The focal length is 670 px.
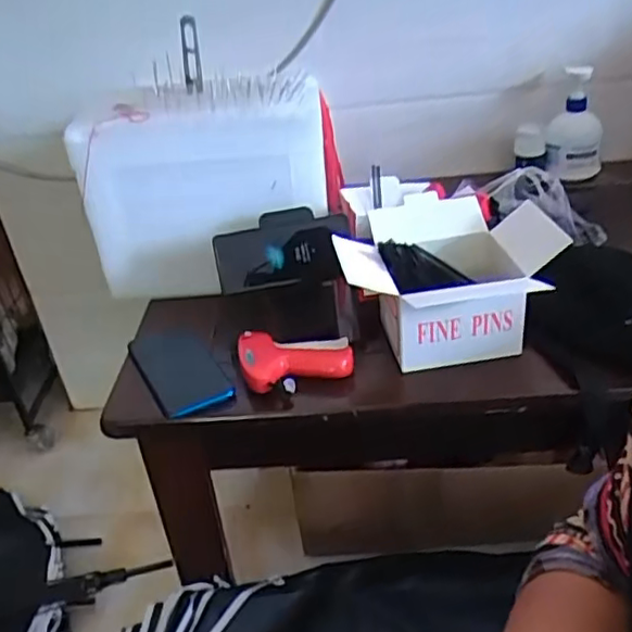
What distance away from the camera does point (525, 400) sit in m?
0.661

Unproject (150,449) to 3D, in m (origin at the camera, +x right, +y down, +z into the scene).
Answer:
(-0.178, 0.143, 0.723)

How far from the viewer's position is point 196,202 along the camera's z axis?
0.847 metres

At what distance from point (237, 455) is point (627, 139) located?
729 millimetres

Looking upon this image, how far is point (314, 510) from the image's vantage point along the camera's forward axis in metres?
0.990

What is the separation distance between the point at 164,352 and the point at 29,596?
18.78 inches

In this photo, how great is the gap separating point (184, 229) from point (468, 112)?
0.559 meters

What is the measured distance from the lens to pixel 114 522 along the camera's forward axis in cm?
114.6

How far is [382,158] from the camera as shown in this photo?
3.640 ft

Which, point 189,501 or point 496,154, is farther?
point 496,154

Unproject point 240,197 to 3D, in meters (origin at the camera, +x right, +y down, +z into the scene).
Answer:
(-0.097, -0.153, 0.862)

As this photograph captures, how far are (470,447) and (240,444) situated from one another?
0.801ft

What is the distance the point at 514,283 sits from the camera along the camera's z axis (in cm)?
64.8

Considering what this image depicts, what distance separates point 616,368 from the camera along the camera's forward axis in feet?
2.157

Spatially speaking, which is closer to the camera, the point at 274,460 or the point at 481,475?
the point at 274,460

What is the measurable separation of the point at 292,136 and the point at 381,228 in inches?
6.38

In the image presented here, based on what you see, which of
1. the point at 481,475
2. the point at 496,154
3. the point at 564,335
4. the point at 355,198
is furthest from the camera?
the point at 496,154

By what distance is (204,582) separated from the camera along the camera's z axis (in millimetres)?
855

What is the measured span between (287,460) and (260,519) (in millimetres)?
511

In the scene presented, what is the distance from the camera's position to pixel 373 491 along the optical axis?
970 mm

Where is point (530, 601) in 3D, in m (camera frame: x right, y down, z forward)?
(0.112, 0.149, 0.351)

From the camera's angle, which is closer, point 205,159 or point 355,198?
point 205,159

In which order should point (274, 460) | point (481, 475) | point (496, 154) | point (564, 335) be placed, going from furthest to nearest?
point (496, 154) > point (481, 475) > point (274, 460) > point (564, 335)
